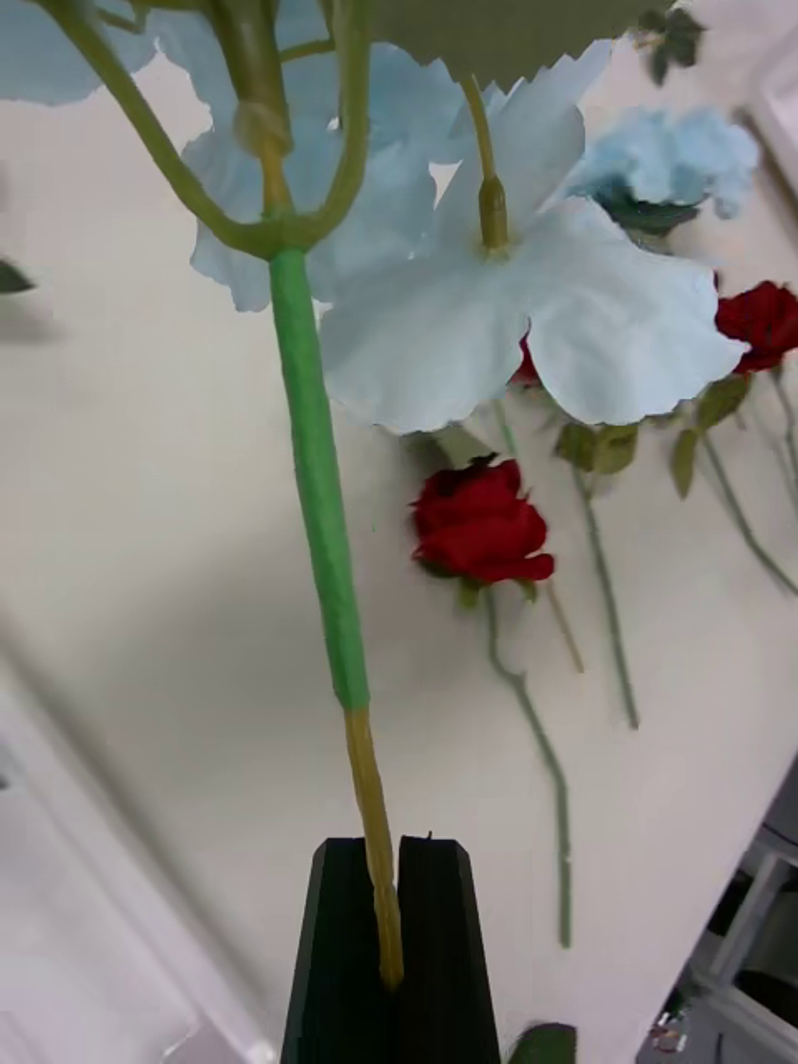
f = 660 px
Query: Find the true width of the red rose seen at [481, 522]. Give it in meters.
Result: 0.076 m
